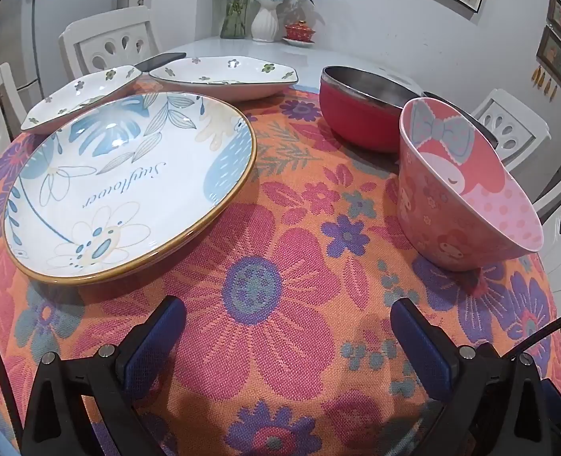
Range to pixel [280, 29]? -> 67.9cm.
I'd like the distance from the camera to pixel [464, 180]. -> 17.5cm.
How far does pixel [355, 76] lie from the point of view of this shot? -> 23.1cm.
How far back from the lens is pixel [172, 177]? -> 15.4cm.
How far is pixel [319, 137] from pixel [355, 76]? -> 9.9cm.
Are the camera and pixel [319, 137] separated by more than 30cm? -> No.
